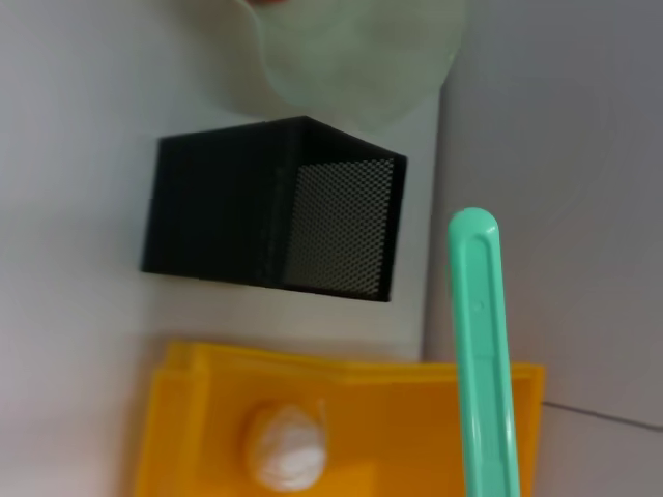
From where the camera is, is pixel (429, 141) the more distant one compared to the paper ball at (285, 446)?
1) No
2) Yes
2)
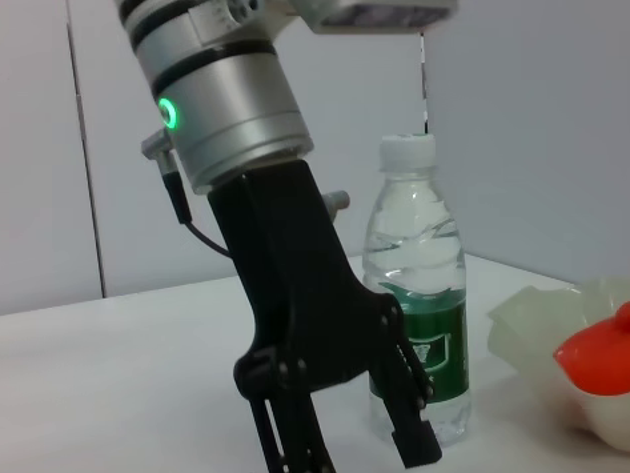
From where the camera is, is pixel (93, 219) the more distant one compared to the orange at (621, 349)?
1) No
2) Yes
2)
